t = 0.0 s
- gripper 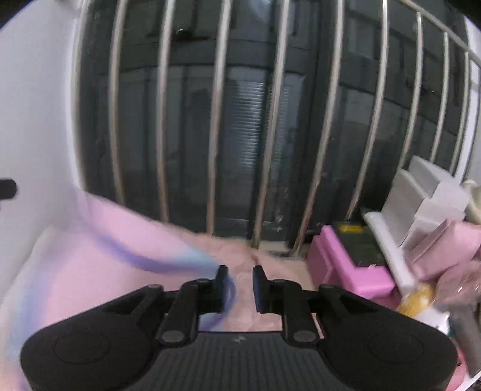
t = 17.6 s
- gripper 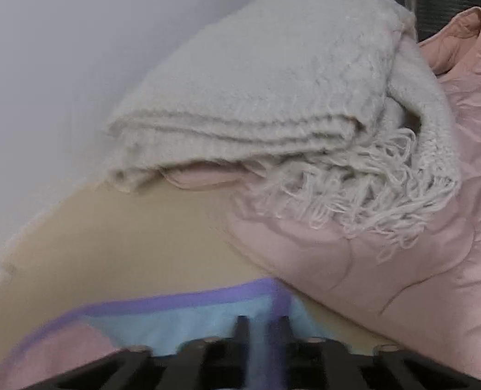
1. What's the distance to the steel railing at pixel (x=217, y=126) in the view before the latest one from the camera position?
50.7 cm.
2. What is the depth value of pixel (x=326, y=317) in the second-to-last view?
7.2 cm.
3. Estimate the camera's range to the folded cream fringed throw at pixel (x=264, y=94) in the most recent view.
25.1 cm.
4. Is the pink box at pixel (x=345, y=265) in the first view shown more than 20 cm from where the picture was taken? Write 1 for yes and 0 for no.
1
